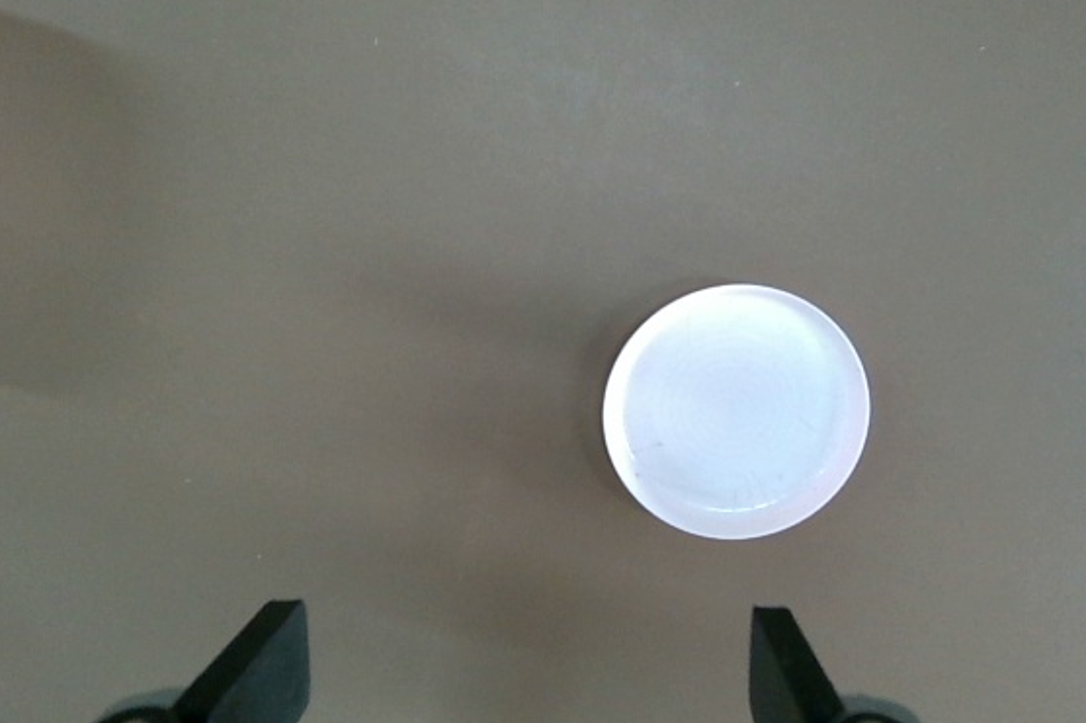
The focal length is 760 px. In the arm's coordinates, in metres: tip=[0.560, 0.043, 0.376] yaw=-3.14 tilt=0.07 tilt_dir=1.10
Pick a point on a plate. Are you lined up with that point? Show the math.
Plate: pixel (735, 395)
Going straight down, the gripper lands at: (584, 336)
Offset right in the image ≈ 0.107 m
Offset up in the image ≈ -0.043 m
Image right, in the arm's axes = (cos(yaw), sin(yaw)) = (cos(-3.14), sin(-3.14)) = (-1.000, -0.002)
Image up, in the arm's axes = (-sin(yaw), cos(yaw)) = (0.002, -1.000)
Move = offset right × image right + offset up × image up = 0.107 × (-1.000, -0.002) + (-0.043) × (0.002, -1.000) = (-0.107, 0.043) m
Goal = tip + move = (0.560, 0.043) + (-0.107, 0.043) = (0.453, 0.086) m
Distance to move = √((-0.107)² + 0.043²) = 0.115 m
Lined up (within 0.02 m)? 0.115 ≥ 0.02, so no
